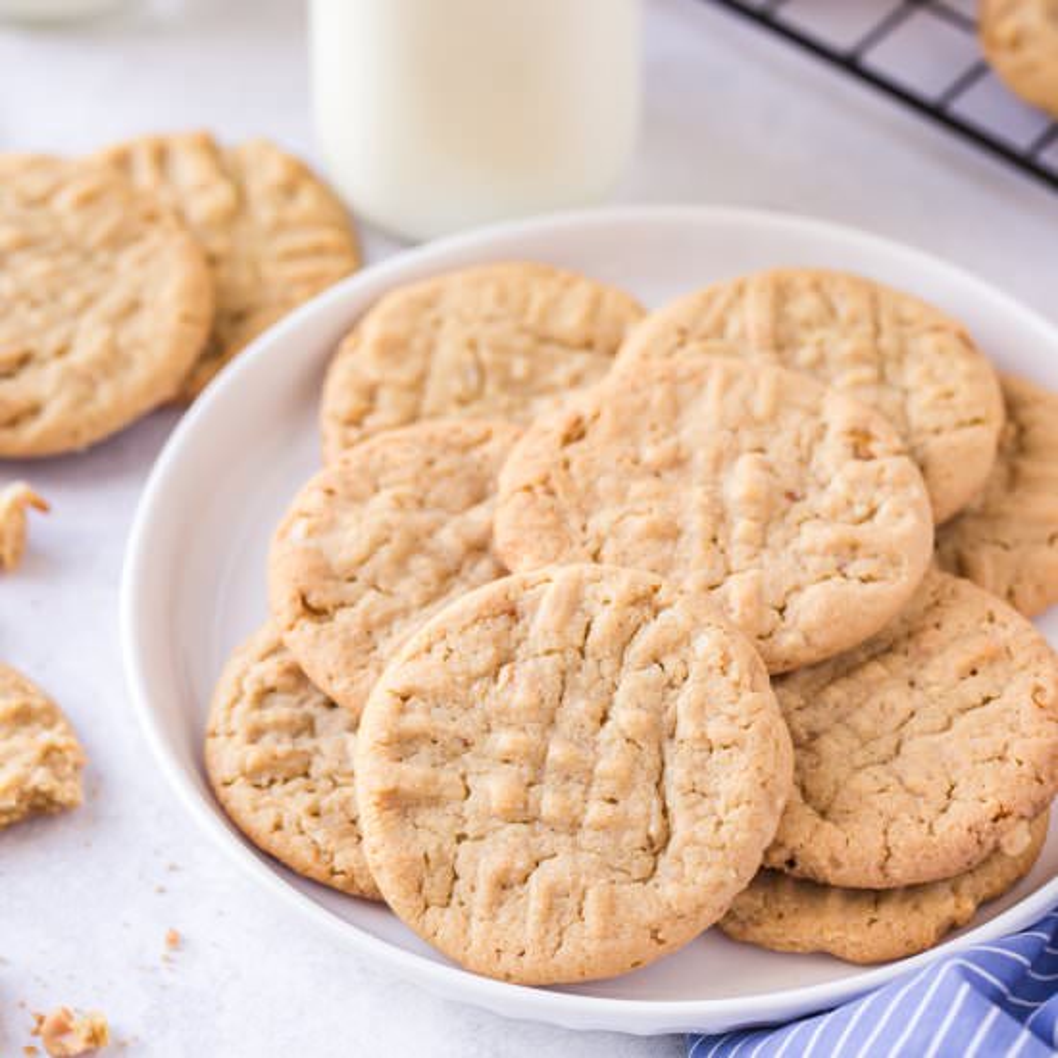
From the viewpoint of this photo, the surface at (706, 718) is 40.7 cm away.
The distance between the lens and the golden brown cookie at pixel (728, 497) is 43.7 cm.
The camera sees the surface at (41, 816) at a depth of 45.0 cm.
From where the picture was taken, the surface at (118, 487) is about 50.0 cm away.
